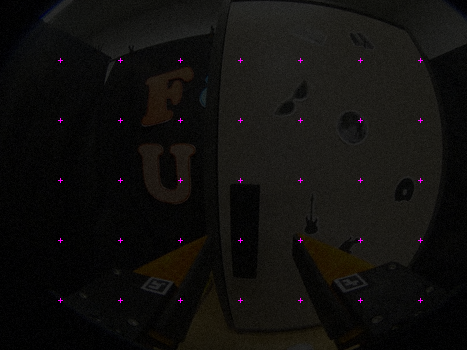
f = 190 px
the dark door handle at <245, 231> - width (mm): 33
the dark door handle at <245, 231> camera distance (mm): 206
